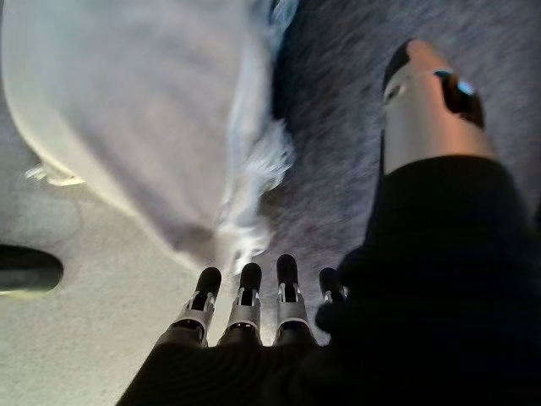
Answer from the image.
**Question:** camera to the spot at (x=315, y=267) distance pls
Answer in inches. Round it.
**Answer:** 7 in.

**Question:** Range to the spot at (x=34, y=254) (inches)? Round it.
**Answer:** 15 in.

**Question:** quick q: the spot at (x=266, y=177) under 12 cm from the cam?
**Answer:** No.

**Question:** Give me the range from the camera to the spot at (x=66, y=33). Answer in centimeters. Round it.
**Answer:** 15 cm.

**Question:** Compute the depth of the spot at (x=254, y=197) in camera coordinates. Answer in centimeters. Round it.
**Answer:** 18 cm.

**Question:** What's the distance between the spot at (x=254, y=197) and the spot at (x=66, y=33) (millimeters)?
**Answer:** 146 mm.

